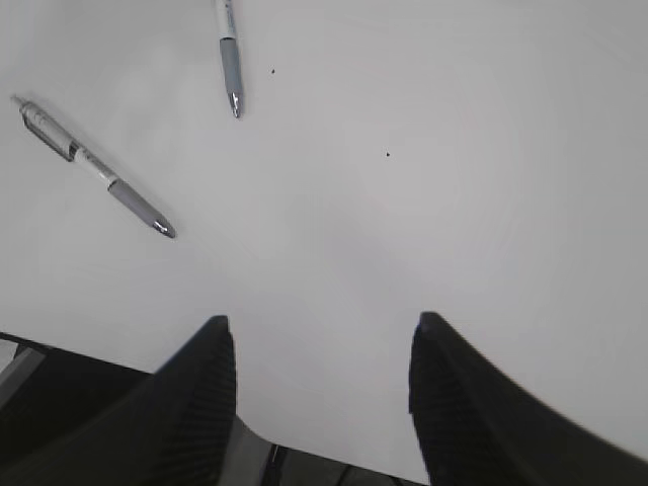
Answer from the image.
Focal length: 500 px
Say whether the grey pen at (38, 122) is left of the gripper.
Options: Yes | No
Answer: Yes
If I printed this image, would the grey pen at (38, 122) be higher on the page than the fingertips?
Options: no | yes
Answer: yes
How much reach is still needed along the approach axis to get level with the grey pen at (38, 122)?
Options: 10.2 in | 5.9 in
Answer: 10.2 in
